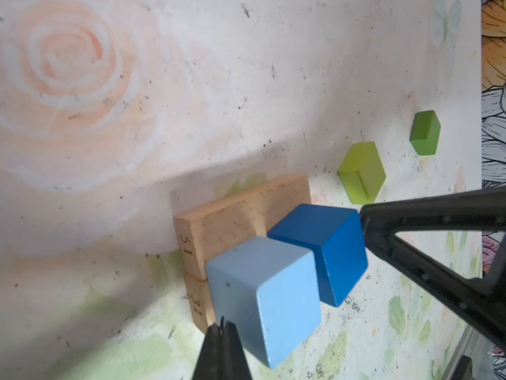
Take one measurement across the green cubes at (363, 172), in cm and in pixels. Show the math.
Physical size ≈ 3.3 cm
Edge pixels: (341, 181), (383, 166)
Apparent size = √((383 − 341)² + (181 − 166)²) = 45 px
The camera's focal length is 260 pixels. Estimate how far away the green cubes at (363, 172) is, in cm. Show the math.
Depth = focal length × physical size ÷ apparent size = 260 × 3.3 ÷ 45 = 19.1 cm
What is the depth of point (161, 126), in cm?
10.8
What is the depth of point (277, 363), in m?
0.09
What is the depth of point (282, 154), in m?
0.15
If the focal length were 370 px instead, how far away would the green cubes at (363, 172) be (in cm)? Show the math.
Depth = focal length × physical size ÷ apparent size = 370 × 3.3 ÷ 45 = 27.1 cm
